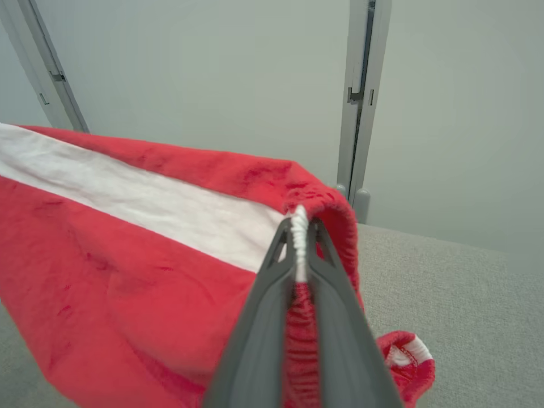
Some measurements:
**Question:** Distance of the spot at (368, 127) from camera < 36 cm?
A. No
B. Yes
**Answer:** A

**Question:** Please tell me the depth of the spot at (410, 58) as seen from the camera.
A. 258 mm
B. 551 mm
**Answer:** B

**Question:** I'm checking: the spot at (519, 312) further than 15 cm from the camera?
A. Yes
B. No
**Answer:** A

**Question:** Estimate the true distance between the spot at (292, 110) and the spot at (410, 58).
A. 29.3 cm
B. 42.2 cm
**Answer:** A

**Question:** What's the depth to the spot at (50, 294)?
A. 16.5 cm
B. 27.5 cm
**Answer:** A

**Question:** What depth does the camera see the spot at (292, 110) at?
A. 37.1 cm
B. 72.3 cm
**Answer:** B

